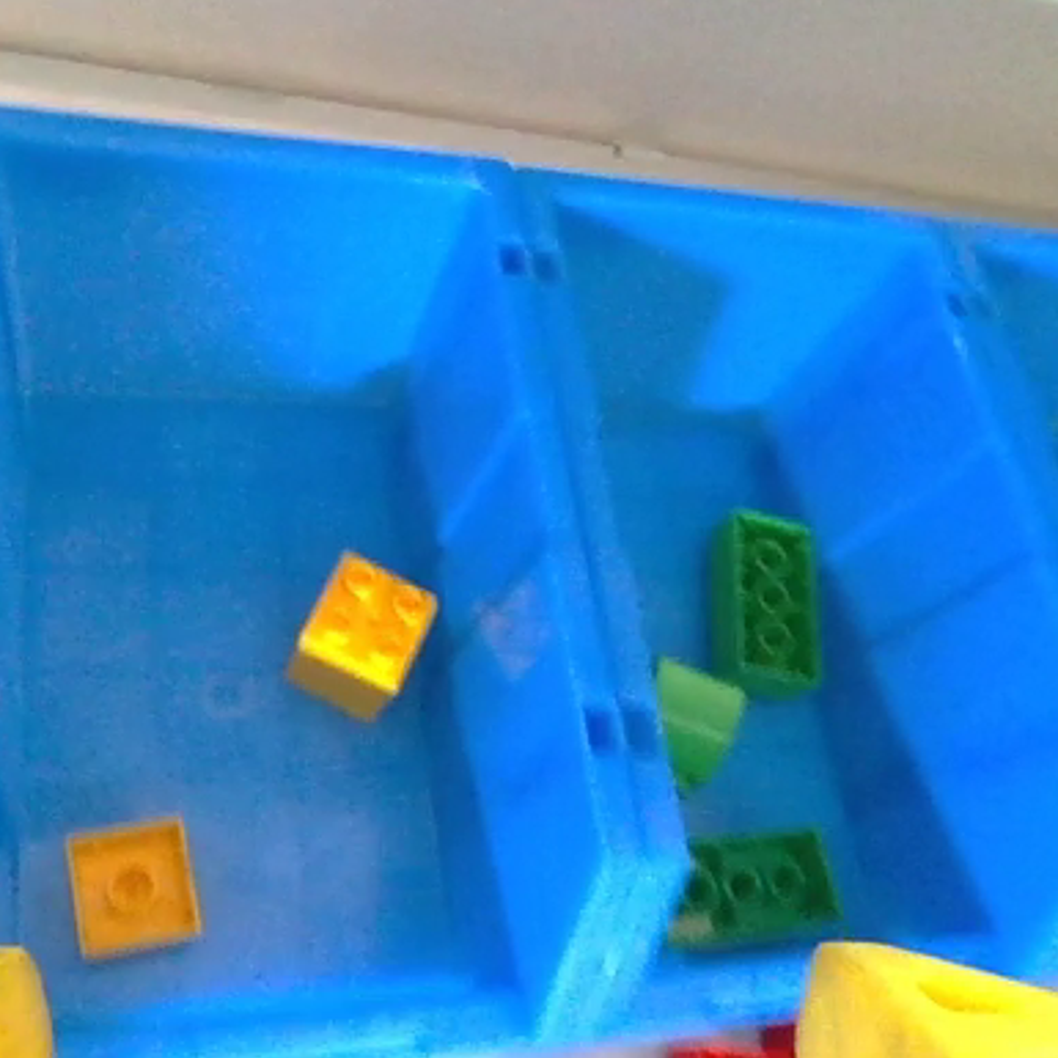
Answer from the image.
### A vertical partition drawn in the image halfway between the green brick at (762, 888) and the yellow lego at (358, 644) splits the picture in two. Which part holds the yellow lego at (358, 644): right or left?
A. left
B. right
A

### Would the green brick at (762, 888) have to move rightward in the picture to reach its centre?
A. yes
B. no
B

